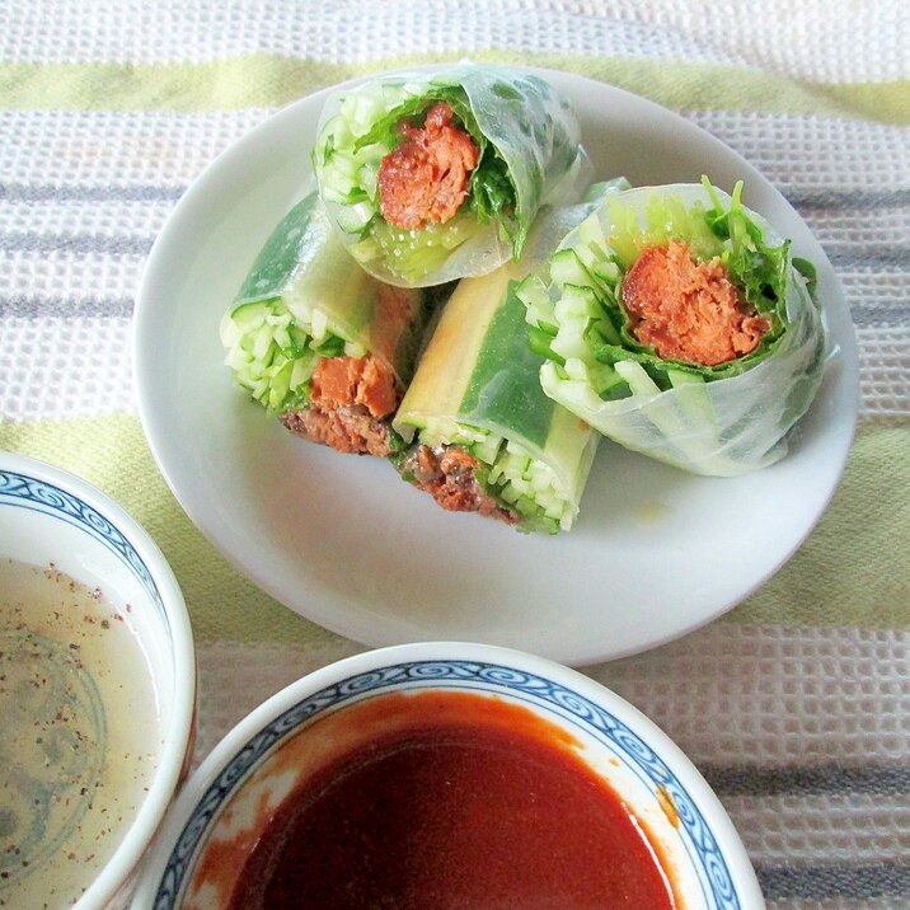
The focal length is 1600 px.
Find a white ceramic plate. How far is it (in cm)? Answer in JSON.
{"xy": [399, 529], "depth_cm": 41.5}
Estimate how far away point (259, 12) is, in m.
0.518
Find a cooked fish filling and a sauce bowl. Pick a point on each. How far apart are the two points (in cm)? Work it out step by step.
Cooked fish filling: at (689, 308), depth ≈ 39.2 cm
Sauce bowl: at (362, 733), depth ≈ 34.2 cm
Difference in the image plane ≈ 12.3 cm
Depth difference = 39.2 - 34.2 = 5.0 cm
Straight-line distance = √(difference in the image plane² + depth difference²) = √(12.3² + 5.0²) = 13.3 cm
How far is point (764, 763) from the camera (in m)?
0.388
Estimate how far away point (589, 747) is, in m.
0.337
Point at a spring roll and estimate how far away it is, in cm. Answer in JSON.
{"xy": [496, 404], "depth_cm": 41.0}
